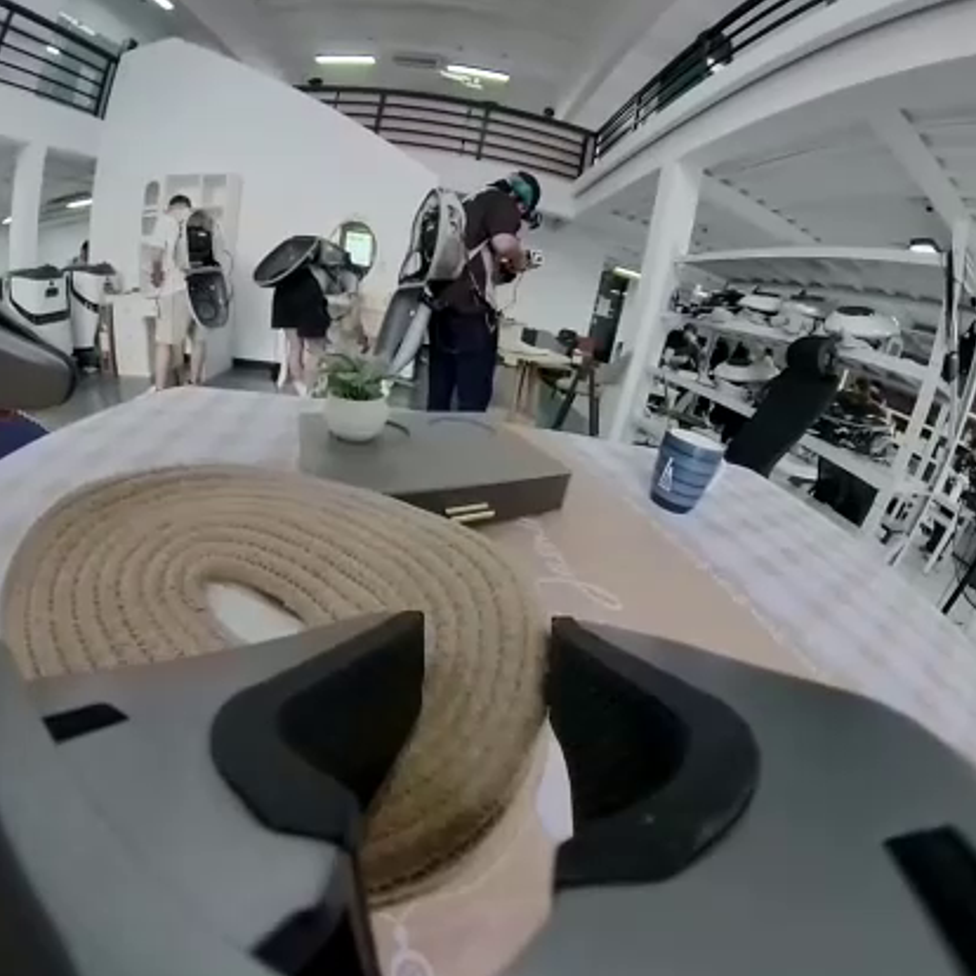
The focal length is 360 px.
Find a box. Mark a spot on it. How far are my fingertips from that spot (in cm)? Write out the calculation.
Where the fingertips would meet: pixel (466, 614), depth ≈ 10.7 cm
Box: pixel (437, 467), depth ≈ 30.4 cm
Forward = object depth − fingertip depth = 30.4 − 10.7 = 19.7 cm
Right of the fingertips ≈ -3.7 cm
Down from the fingertips ≈ -3.5 cm
Total distance = √(forward² + right² + down²) = √(19.7² + (-3.7)² + (-3.5)²) = 20.3 cm
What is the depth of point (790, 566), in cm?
33.1
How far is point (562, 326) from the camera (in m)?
5.880
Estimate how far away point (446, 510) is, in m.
0.283
